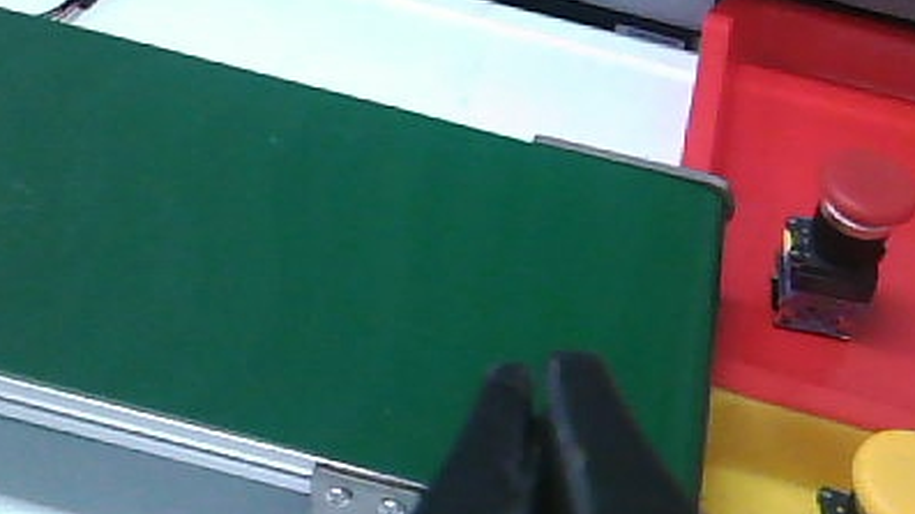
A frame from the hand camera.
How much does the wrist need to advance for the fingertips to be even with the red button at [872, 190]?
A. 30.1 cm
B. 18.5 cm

A. 30.1 cm

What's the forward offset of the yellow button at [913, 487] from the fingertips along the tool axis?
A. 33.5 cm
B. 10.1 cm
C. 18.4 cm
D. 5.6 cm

C. 18.4 cm

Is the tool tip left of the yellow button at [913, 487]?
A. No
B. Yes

B. Yes

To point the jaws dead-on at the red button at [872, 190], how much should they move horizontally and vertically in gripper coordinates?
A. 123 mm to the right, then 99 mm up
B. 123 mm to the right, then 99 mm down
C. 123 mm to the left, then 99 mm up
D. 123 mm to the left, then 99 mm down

B. 123 mm to the right, then 99 mm down

